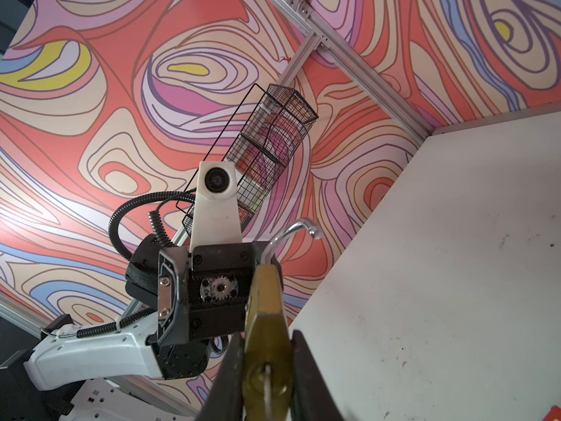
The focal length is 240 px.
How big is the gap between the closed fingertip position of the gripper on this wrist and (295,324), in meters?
0.578

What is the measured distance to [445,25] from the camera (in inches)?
16.69

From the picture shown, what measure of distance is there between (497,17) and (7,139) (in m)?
1.019

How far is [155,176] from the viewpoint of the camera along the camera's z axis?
603mm

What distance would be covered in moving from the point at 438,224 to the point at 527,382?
23.5cm

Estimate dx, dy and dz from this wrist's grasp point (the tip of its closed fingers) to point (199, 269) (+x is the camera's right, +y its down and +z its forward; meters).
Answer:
(-0.059, -0.005, 0.096)

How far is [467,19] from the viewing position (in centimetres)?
39.7

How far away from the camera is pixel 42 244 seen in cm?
58.8

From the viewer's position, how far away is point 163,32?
1.834 feet

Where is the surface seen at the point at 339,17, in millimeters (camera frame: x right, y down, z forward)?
(133, -415, 550)

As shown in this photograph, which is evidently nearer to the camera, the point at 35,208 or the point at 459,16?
the point at 459,16

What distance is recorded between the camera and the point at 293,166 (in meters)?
0.655

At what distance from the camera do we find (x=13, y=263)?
1.917ft

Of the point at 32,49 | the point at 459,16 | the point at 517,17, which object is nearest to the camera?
the point at 517,17

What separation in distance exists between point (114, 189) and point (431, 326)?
0.722m

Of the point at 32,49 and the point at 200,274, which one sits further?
the point at 32,49

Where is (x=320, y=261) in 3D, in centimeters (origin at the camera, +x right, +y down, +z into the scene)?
(11.5, 14.0, 70.5)

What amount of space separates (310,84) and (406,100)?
0.819 feet

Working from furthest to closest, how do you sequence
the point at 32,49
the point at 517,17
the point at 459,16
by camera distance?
the point at 32,49 → the point at 459,16 → the point at 517,17

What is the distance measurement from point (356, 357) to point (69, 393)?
1.440 feet

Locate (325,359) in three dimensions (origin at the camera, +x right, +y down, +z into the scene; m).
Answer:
(0.086, 0.269, 0.464)

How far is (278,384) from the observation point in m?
0.066

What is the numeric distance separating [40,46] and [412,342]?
0.953 meters

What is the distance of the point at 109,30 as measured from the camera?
1.774 feet

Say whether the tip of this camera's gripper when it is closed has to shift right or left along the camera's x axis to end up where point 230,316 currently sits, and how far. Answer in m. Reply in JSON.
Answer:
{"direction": "left", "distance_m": 0.033}

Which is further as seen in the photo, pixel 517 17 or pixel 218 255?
pixel 517 17

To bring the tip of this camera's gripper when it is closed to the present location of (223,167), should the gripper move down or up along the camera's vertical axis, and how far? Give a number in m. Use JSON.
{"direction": "up", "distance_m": 0.086}
